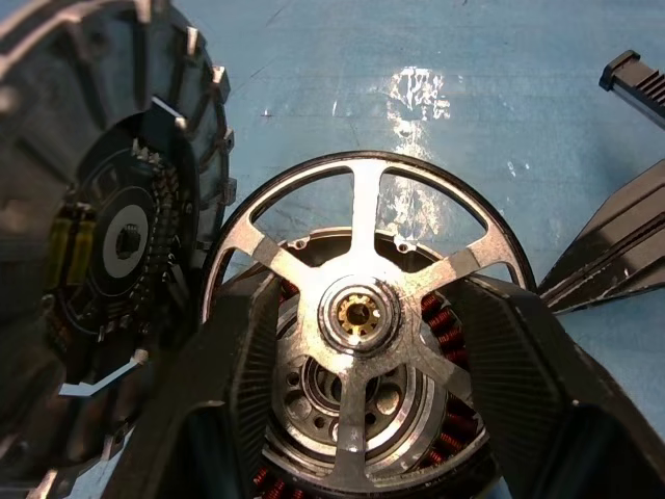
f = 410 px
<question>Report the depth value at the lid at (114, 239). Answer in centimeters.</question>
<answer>Approx. 8.3 cm</answer>
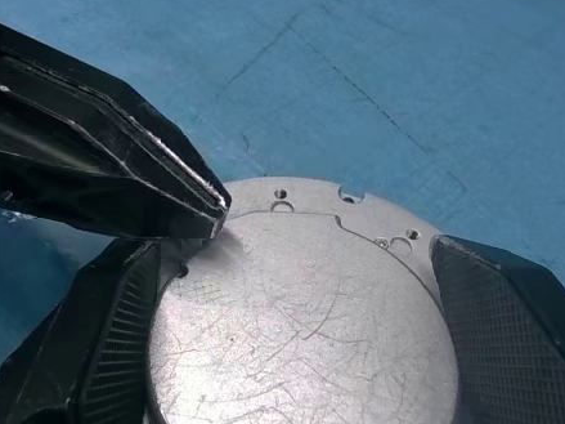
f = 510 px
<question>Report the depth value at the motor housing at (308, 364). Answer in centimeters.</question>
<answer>Approx. 8.8 cm</answer>
